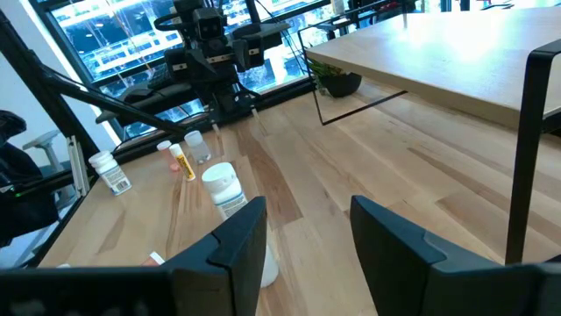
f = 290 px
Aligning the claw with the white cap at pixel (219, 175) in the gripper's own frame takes 9.0 centimetres left and 8.1 centimetres down.
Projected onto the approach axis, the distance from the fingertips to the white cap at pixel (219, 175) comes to 21.1 centimetres.
